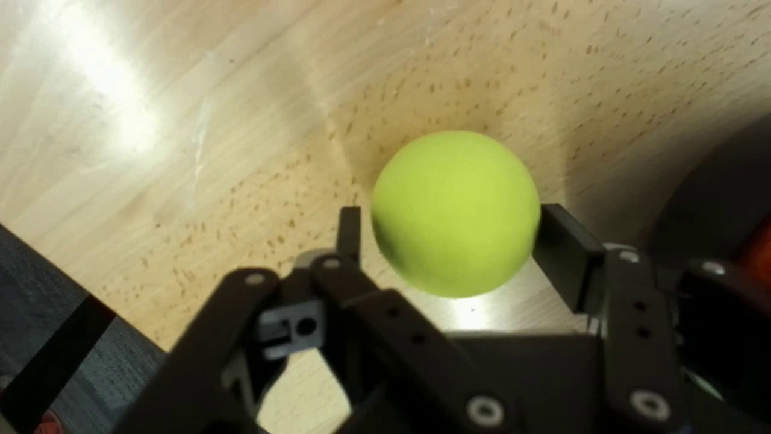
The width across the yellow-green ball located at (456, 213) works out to 5.7 centimetres.
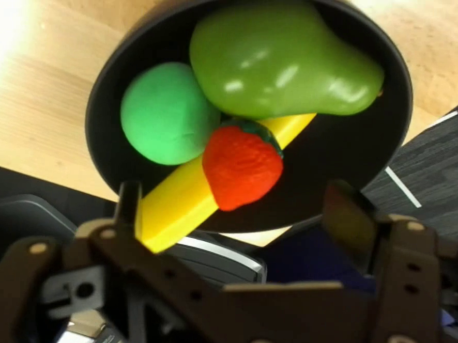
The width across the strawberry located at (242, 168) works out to 3.9 centimetres.
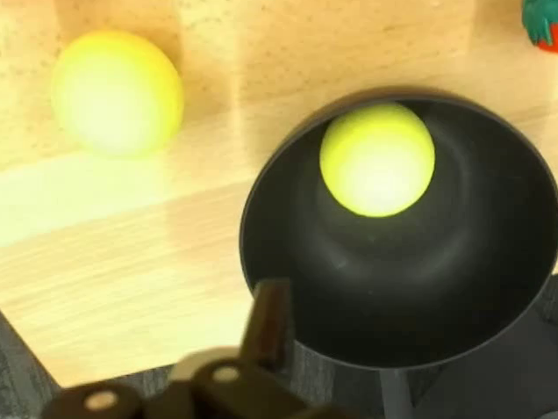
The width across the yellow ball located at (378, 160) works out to 5.9 centimetres.
